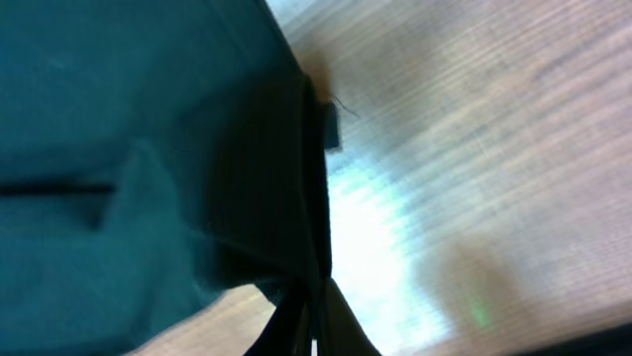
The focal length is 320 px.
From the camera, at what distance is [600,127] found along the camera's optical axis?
0.155m

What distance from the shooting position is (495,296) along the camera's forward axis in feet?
0.687

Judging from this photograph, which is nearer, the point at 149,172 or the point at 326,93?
the point at 326,93

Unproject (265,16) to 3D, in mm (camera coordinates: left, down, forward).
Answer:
(20, -68, 135)

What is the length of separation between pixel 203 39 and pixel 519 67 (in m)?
0.142

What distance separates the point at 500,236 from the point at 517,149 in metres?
0.056

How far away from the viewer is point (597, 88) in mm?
147

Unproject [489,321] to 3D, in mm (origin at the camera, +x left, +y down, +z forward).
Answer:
(-122, 101, 221)

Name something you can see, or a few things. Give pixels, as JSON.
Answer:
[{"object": "shirt", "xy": [276, 178]}]

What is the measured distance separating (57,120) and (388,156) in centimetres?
16.7

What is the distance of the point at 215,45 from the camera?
0.465 feet

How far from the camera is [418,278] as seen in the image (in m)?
0.203

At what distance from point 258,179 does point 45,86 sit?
0.356 feet

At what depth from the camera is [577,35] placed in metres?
0.136

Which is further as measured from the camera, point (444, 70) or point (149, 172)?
point (149, 172)

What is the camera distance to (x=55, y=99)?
0.153 m

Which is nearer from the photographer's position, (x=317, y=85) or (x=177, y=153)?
(x=317, y=85)

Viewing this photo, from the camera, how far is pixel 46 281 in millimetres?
213
